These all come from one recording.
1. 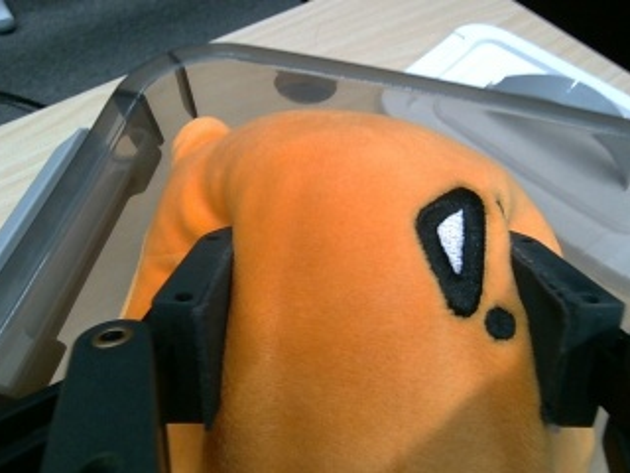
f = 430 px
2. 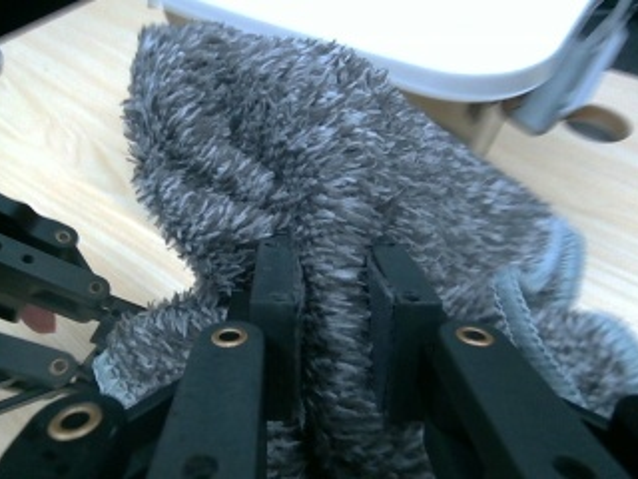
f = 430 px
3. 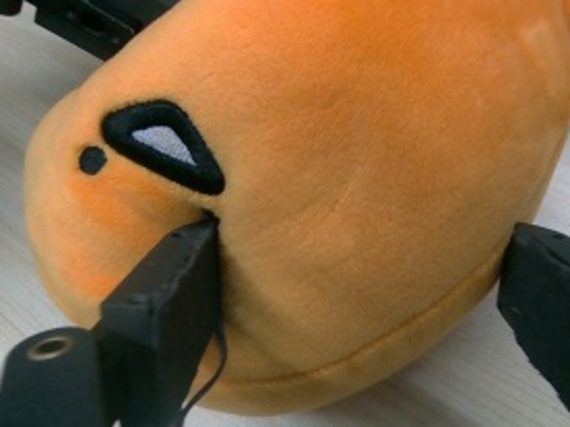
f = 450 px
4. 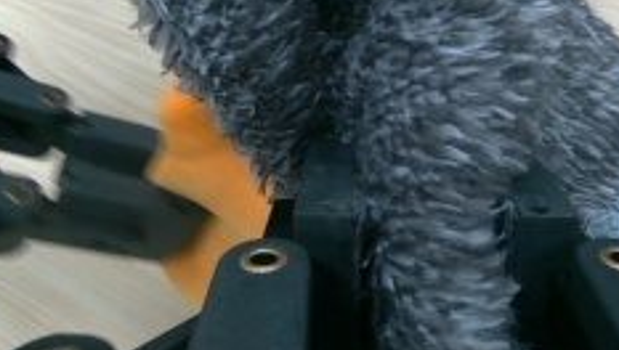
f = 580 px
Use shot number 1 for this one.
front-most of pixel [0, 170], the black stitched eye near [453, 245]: the black stitched eye near [453, 245]
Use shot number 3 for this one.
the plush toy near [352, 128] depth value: 8.7 cm
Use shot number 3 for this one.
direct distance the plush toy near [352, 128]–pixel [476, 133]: 2.6 cm
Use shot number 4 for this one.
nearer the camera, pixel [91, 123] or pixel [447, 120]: pixel [447, 120]
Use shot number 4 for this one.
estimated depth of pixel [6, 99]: 15.1 cm
